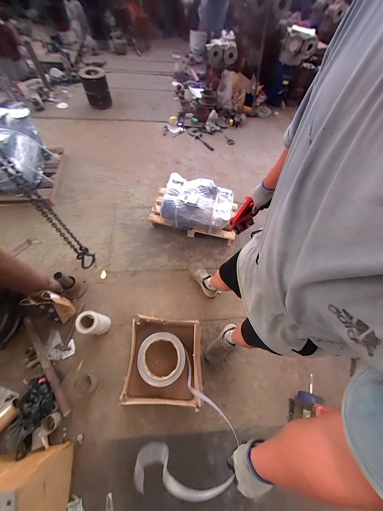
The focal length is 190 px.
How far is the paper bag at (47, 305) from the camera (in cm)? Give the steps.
Endpoints: (29, 295), (74, 316)
Real size ≈ 31.5 cm
Size in the image = √((74 - 29)² + (316 - 295)²) = 50 px
Distance = focal length · real size / size in the image = 190 · 31.5 / 50 = 119.7 cm
